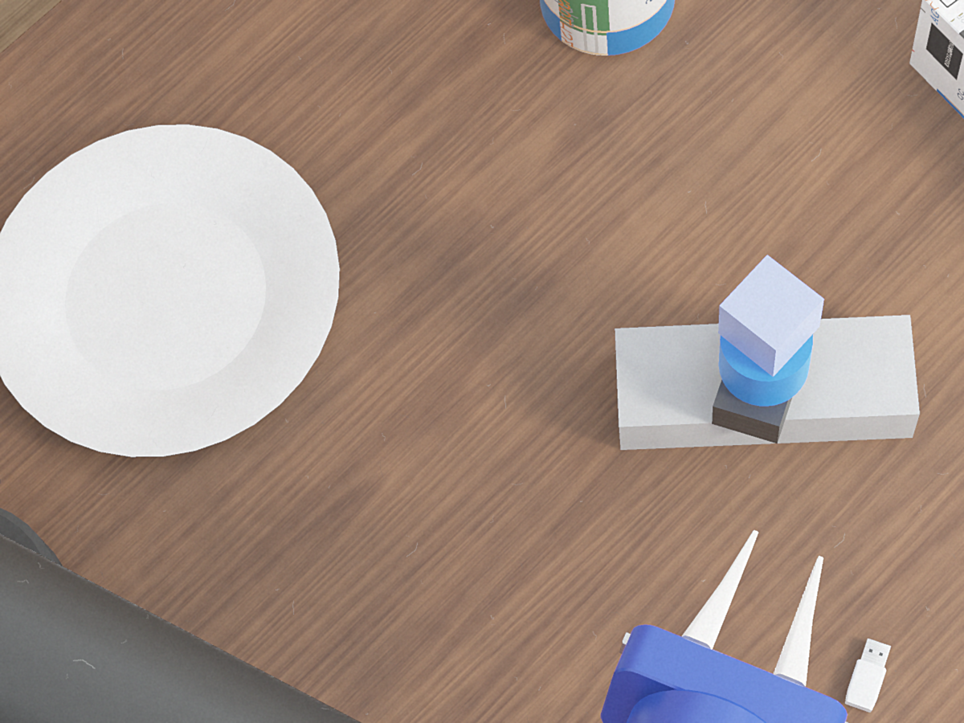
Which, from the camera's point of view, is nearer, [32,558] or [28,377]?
[32,558]

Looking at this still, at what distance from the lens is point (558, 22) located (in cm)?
122.0

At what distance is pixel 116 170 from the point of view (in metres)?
1.22

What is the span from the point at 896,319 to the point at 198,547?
15.06 inches

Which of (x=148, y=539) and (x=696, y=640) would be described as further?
(x=148, y=539)

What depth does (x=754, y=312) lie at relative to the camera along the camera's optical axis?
1034 millimetres

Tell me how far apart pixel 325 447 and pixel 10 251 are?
0.21 metres

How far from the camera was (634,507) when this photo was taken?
1.14 metres

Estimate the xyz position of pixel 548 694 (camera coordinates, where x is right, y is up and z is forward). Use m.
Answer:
(0.034, -0.168, 1.109)

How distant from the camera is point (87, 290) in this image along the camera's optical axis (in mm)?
1208

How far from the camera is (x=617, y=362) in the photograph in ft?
3.72

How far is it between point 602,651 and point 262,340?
0.25m

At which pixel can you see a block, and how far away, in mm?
(827, 406), 1115 mm

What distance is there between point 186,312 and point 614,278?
234mm

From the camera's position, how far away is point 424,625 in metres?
1.13

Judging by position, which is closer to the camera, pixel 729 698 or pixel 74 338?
pixel 729 698

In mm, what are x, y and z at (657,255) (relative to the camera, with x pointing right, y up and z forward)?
(95, 57, 1192)

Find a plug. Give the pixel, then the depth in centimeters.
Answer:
(868, 676), 109.2 centimeters

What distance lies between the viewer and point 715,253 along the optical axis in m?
1.19
